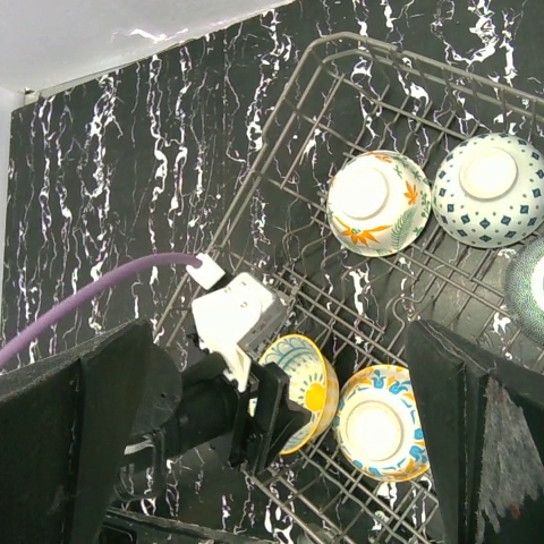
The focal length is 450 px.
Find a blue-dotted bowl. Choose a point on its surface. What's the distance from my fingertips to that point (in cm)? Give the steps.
Where the fingertips would meet: at (279, 326), depth ≈ 14.9 cm
Blue-dotted bowl: at (492, 193), depth ≈ 40.3 cm
Forward = object depth − fingertip depth = 40.3 − 14.9 = 25.4 cm
Right of the fingertips ≈ 18.0 cm
Down from the fingertips ≈ -9.2 cm
Straight-line distance = √(forward² + right² + down²) = √(25.4² + 18.0² + (-9.2)²) = 32.5 cm
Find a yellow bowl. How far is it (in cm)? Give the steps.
Location: (296, 354)
Opposite edges: (290, 334), (314, 438)
Size in the image = √((314 − 290)² + (438 − 334)²) = 107 px
Physical size ≈ 11.1 cm
Distance from the camera = focal length × physical size ÷ size in the image = 450 × 11.1 ÷ 107 = 46.7 cm
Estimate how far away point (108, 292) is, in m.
0.703
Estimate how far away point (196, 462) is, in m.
0.598
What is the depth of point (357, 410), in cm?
44.1
